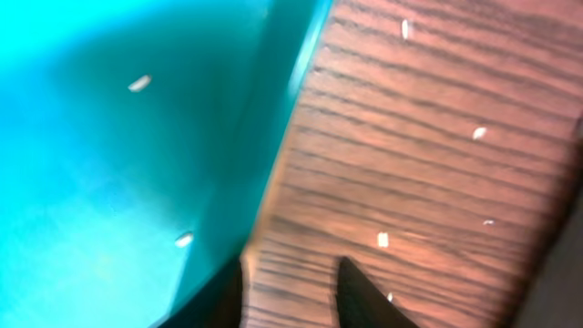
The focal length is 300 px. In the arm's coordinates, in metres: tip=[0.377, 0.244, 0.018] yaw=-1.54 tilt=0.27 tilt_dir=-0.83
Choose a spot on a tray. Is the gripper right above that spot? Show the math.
Tray: at (214, 196)
Going straight down, the gripper lands at: (277, 238)
Gap right in the picture ≈ -0.022 m
Gap up in the picture ≈ 0.019 m
Picture right, in the arm's axes = (cos(yaw), sin(yaw)) = (cos(-1.54), sin(-1.54)) = (0.031, -1.000)
Picture up, in the arm's axes = (-sin(yaw), cos(yaw)) = (1.000, 0.031)
Move = gap right × picture right + gap up × picture up = -0.022 × (0.031, -1.000) + 0.019 × (1.000, 0.031) = (0.018, 0.023) m
New position = tip + move = (0.377, 0.244) + (0.018, 0.023) = (0.395, 0.267) m
Distance to move = √(0.018² + 0.023²) = 0.029 m
Lined up (within 0.02 m)? 0.029 ≥ 0.02, so no
